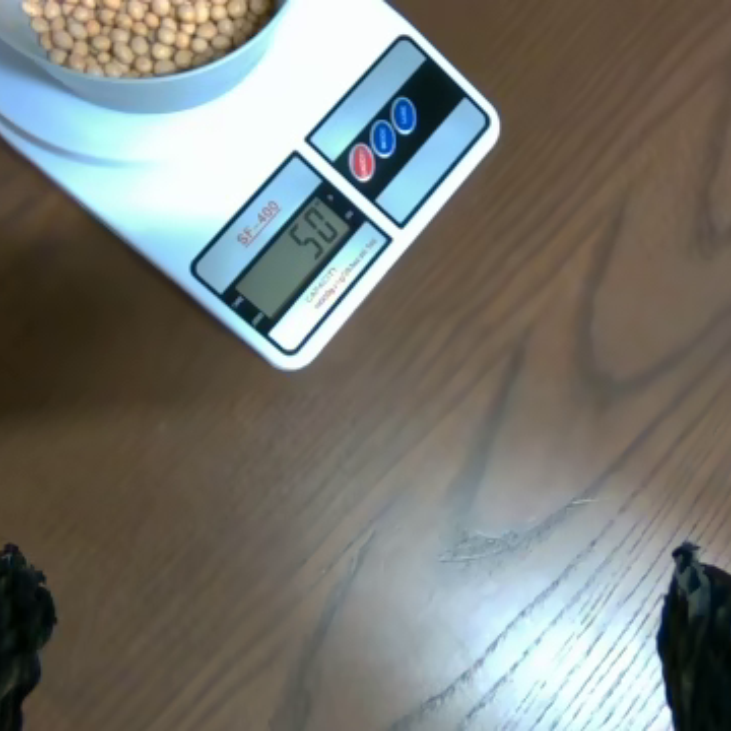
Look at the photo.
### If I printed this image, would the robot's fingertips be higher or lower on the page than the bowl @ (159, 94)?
lower

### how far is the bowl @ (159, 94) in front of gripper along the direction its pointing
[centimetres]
16.9 centimeters

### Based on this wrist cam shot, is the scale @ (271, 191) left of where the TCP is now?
yes

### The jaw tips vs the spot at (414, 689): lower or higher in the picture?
higher

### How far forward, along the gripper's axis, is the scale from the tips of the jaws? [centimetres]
20.5 centimeters

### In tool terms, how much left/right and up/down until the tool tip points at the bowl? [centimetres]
6.8 centimeters to the left, 5.7 centimeters up

